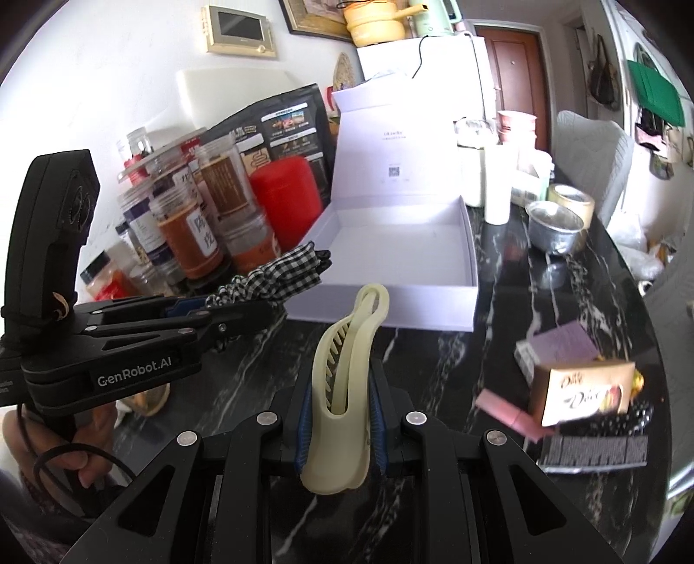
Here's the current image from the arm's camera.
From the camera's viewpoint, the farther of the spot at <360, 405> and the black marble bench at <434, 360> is the black marble bench at <434, 360>.
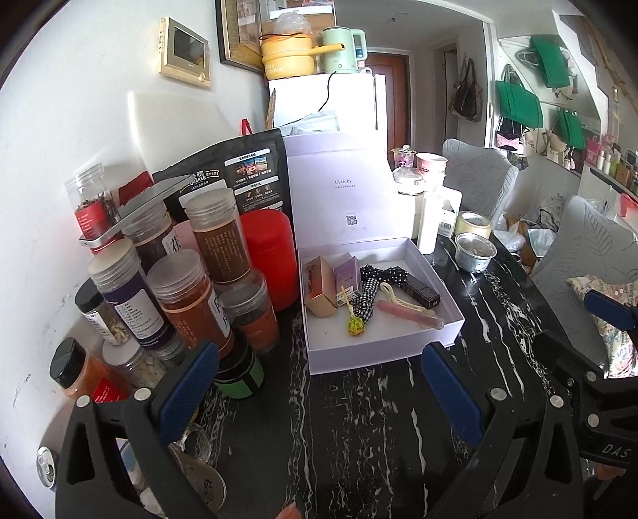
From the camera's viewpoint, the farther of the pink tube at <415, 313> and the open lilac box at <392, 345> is the pink tube.
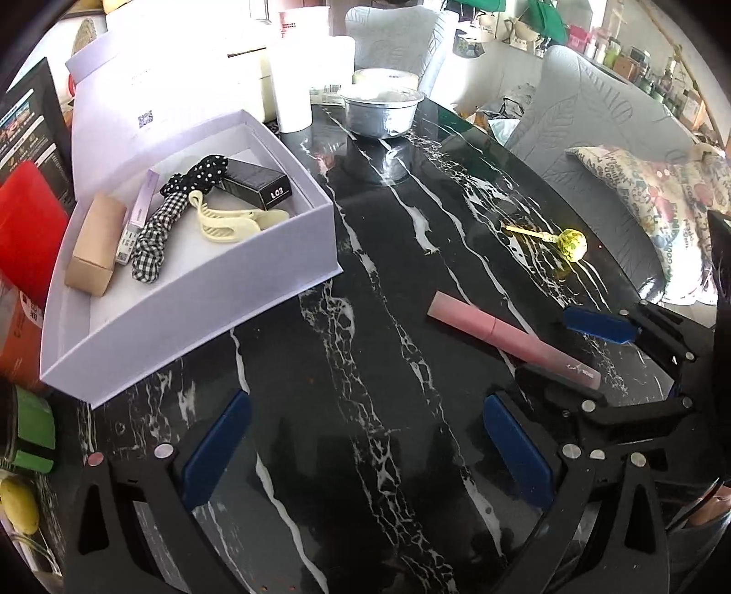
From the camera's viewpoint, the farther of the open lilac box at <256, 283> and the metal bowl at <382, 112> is the metal bowl.
